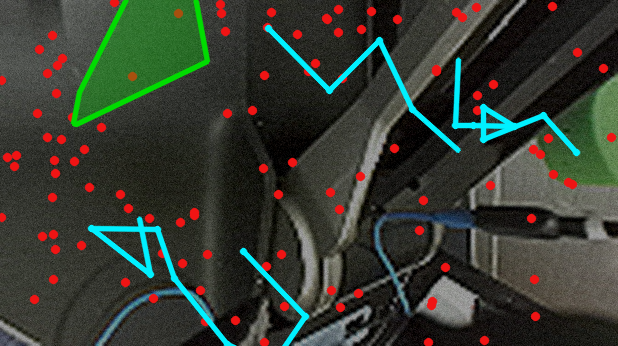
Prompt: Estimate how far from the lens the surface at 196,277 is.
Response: Around 28.5 centimeters

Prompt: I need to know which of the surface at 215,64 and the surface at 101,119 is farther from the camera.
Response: The surface at 215,64

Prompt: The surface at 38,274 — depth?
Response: Around 21.1 centimeters

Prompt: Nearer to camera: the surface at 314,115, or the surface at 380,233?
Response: The surface at 380,233

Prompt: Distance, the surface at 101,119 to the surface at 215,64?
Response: Around 8.9 centimeters

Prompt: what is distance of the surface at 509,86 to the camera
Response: Around 16.2 centimeters

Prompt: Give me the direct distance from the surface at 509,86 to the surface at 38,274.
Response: Around 29.7 centimeters

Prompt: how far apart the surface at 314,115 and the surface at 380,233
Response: Around 15.4 centimeters

